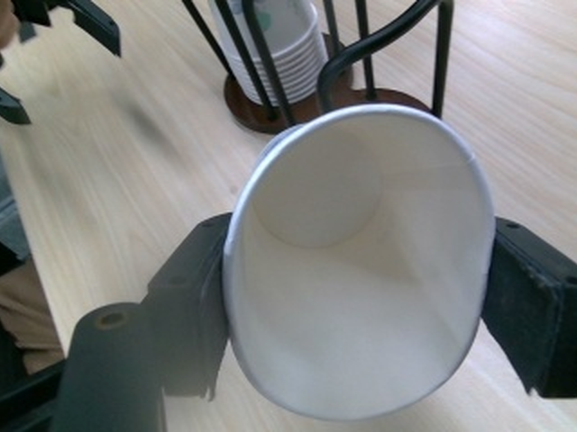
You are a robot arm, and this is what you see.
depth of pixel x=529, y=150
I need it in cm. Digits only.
24
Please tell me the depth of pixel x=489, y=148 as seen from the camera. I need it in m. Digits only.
0.25
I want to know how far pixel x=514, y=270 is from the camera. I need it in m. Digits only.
0.08
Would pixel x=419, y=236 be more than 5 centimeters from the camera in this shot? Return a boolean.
true
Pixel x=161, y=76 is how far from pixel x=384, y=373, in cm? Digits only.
36
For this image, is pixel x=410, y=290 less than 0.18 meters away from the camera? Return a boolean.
true
